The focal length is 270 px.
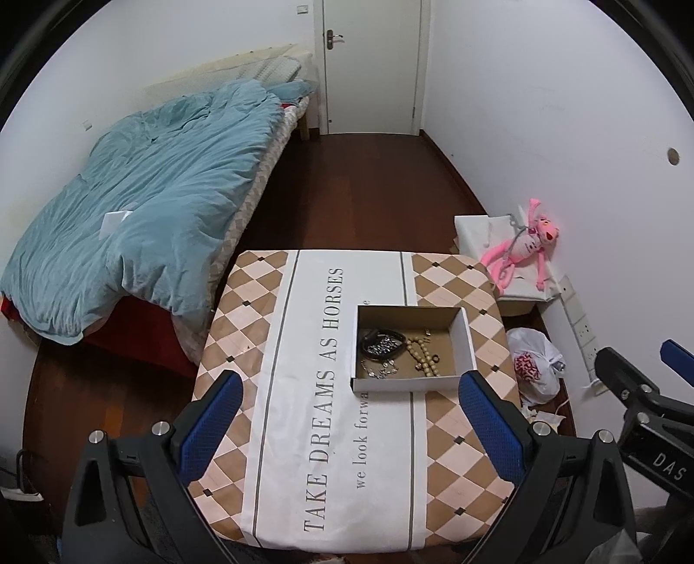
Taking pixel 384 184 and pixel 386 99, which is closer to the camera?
pixel 384 184

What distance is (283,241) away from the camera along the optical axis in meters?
1.271

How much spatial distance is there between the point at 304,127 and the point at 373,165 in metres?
0.805

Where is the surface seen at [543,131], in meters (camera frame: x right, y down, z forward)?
(0.756, -0.634, 0.673)

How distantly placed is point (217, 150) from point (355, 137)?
1764 mm

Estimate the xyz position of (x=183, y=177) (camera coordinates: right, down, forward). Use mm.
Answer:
(-484, -346, 618)

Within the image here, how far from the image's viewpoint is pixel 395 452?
1.111ft

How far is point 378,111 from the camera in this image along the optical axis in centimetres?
197.8

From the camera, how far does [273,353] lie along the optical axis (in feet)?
1.433

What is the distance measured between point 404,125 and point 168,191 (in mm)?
2287

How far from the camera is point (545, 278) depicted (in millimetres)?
809

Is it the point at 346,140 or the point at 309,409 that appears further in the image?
the point at 346,140

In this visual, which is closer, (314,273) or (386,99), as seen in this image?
(314,273)

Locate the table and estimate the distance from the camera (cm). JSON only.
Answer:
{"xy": [278, 391], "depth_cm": 39.7}

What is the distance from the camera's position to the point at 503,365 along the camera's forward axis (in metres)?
0.412

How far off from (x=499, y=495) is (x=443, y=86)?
225.8cm

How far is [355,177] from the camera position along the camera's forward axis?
163.7 cm

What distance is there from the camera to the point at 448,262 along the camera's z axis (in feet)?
1.840
